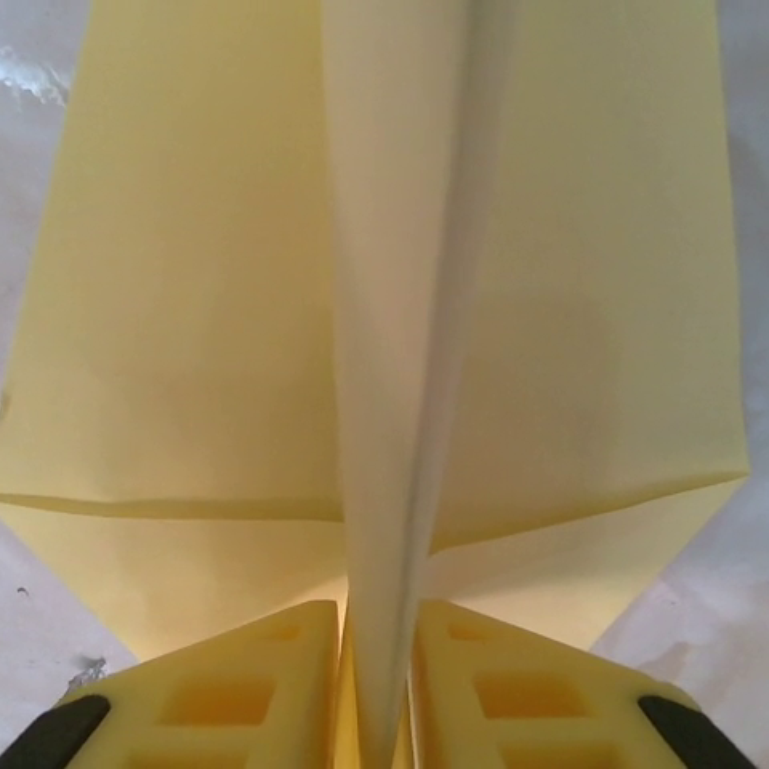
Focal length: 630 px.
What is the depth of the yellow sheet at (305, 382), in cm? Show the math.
True span ≈ 11.0 cm
Endpoints: (7, 382), (737, 382)
Span in pixels = 737 − 7 = 730 px
Distance from the camera = focal length × true span ÷ span in pixels = 630 × 11.0 ÷ 730 = 9.5 cm
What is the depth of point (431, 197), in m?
0.085
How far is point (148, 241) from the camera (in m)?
0.086
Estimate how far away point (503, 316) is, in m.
0.090
